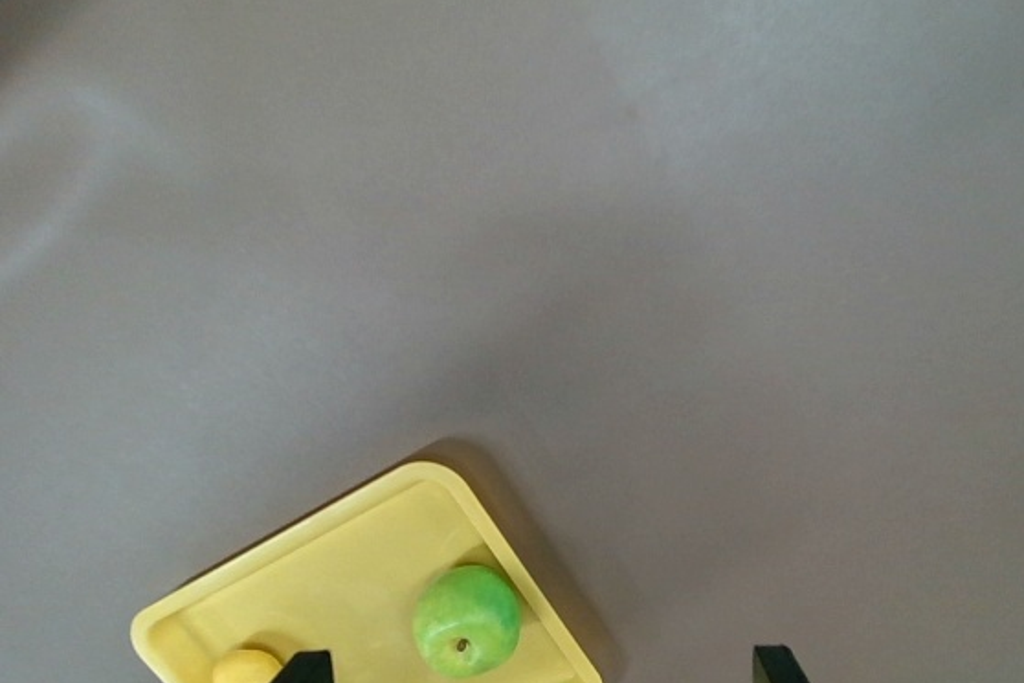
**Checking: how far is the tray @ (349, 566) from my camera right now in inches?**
22.9

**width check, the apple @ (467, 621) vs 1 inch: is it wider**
yes

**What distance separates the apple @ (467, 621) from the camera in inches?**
20.1

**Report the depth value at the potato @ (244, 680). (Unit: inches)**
22.8

